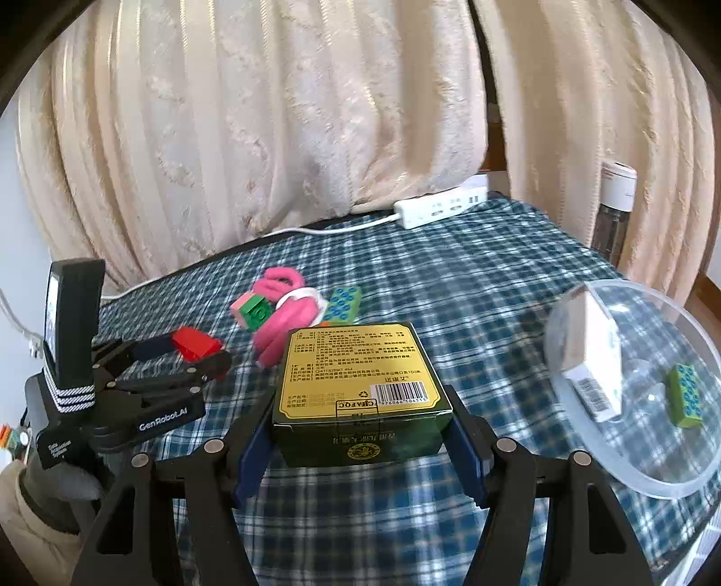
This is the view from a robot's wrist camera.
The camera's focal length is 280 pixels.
Give the depth of pixel x=291, y=510 relative to the camera. Roughly is fine. Answer in a sentence. Pixel x=291, y=510 sits about 6 inches away.
Give the depth of pixel x=416, y=538 relative to the camera. Roughly is fine. Answer in a sentence. Pixel x=416, y=538 sits about 5 inches away.
Give the depth of pixel x=268, y=239 relative to the camera. Roughly is fine. Answer in a sentence. Pixel x=268, y=239 sits about 21 inches away.
Give the depth of pixel x=273, y=399 relative to the camera. Roughly is fine. Answer in a sentence. Pixel x=273, y=399 sits about 4 inches away.
Give the depth of pixel x=201, y=362 relative to the camera. Roughly is fine. Answer in a sentence. Pixel x=201, y=362 sits about 7 inches away.
Give the depth of pixel x=492, y=386 relative to the camera. Roughly is fine. Answer in a sentence. Pixel x=492, y=386 sits about 8 inches away.
Would pixel x=150, y=171 be more than 11 inches from the camera in this shot? yes
